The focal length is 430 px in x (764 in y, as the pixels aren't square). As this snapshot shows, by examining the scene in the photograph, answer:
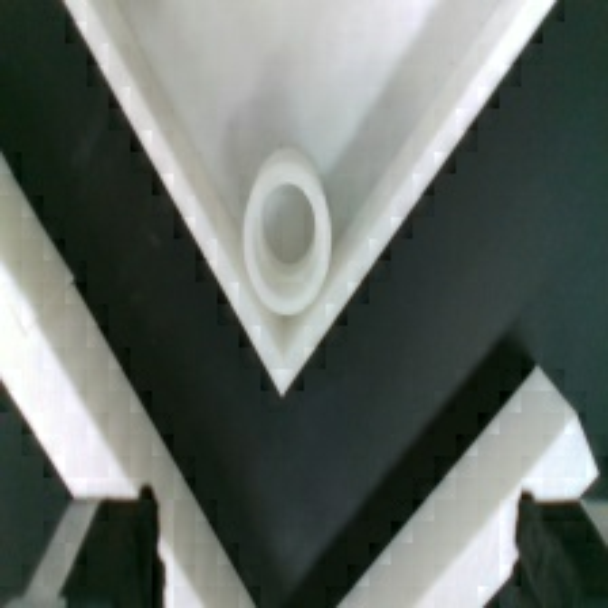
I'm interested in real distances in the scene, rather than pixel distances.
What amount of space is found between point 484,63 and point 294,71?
7.1 cm

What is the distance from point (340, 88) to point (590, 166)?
0.364 feet

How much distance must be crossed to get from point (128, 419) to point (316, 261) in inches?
3.35

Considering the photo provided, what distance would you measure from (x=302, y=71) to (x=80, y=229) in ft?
0.330

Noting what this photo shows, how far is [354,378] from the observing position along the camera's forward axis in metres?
0.198

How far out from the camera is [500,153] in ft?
0.603

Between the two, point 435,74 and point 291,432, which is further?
point 291,432

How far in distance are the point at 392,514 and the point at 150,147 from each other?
145 mm

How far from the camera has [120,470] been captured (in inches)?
6.73

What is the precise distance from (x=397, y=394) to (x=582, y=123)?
10.2 cm

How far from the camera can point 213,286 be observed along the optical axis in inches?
7.39

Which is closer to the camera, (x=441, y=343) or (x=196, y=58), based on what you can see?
(x=196, y=58)

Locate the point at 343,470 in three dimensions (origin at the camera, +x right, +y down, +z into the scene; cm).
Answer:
(1.7, 4.6, 20.6)

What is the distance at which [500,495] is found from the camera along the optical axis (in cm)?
18.1

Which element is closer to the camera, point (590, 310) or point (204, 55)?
point (204, 55)

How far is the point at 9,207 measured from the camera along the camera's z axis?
0.558ft

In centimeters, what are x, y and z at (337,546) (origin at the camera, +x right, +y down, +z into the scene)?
(1.5, 6.9, 21.3)

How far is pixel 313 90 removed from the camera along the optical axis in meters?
0.176

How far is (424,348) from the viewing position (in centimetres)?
19.7

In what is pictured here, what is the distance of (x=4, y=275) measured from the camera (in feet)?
0.523

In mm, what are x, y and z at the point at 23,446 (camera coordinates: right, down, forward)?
(-131, 38, 198)
